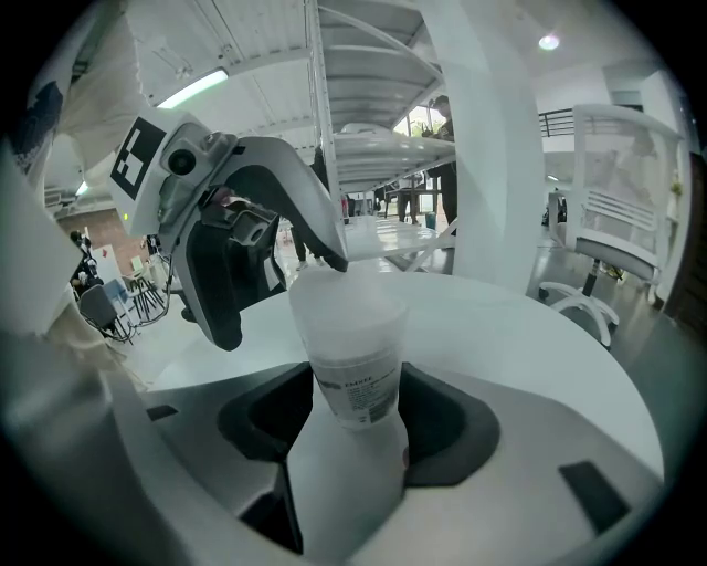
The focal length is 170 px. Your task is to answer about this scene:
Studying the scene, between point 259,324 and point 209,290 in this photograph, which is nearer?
point 209,290

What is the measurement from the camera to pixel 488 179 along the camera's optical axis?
365mm

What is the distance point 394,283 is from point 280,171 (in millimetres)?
212

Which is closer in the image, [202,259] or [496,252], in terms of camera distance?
[202,259]

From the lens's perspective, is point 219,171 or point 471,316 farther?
point 471,316

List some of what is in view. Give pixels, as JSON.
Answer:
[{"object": "tabletop", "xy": [530, 333]}, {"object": "cotton swab container", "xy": [351, 366]}]

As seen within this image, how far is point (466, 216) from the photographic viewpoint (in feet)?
1.624

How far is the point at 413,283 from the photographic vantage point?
0.817ft

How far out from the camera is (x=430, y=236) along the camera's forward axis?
31.56 inches

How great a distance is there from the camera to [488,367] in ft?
0.380

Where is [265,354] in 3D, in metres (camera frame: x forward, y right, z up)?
(0.156, -0.094, -0.076)

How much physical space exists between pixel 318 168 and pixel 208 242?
52.1 centimetres

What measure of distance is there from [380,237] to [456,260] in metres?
0.416

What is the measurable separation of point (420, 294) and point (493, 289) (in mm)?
115

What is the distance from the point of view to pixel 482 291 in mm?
208

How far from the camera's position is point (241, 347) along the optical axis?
16.3 cm

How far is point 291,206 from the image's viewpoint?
0.082 m

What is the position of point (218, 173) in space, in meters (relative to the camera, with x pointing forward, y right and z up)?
(0.079, -0.090, 0.071)
